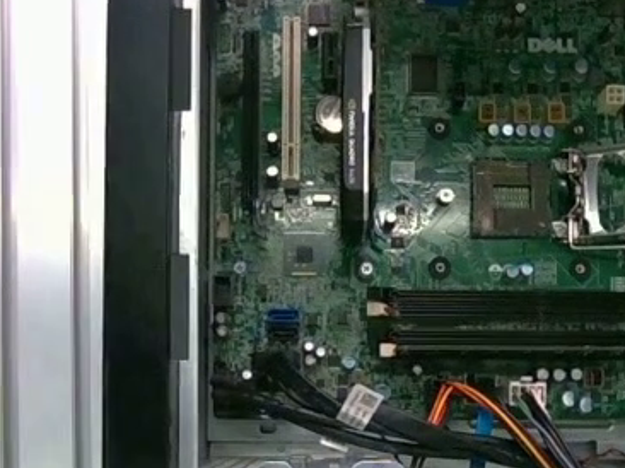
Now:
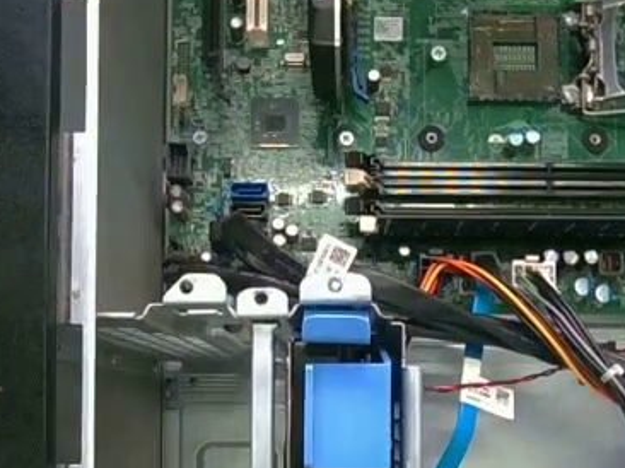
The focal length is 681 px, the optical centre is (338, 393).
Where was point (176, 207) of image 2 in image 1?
[221, 331]
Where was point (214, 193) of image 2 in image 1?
[252, 316]
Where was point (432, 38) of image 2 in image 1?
[441, 181]
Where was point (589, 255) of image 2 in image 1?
[575, 372]
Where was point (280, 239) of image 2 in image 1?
[311, 359]
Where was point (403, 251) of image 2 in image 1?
[417, 370]
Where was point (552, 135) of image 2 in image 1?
[543, 265]
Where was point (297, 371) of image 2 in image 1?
out of view
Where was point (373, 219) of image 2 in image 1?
[391, 346]
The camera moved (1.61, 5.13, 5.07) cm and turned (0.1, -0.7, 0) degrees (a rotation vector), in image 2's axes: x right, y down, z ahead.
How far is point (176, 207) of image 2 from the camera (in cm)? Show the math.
Same point in image 1: (221, 331)
Lens distortion: small
With the camera's turn undone = (221, 331) rotated by (-0.1, 0.7, 0) degrees = (230, 332)
Disparity in y = 332 − 207 = 125 px
Pixels from centre = 332 − 393 = -61 px
Depth = (focal length × move down − pixels from centre × move ahead) / disparity = (681 × 5.13 − (-61) × 5.07) / 125 = (3493.53 − (-309.27)) / 125 = 3802.8 / 125 = 30.4 cm
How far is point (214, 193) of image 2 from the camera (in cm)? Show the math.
Same point in image 1: (252, 316)
Lens distortion: small
With the camera's turn undone = (252, 316) rotated by (-0.1, 0.7, 0) degrees = (260, 317)
Disparity in y = 317 − 193 = 124 px
Pixels from centre = 317 − 393 = -76 px
Depth = (focal length × move down − pixels from centre × move ahead) / disparity = (681 × 5.13 − (-76) × 5.07) / 124 = (3493.53 − (-385.32)) / 124 = 3878.85 / 124 = 31.3 cm
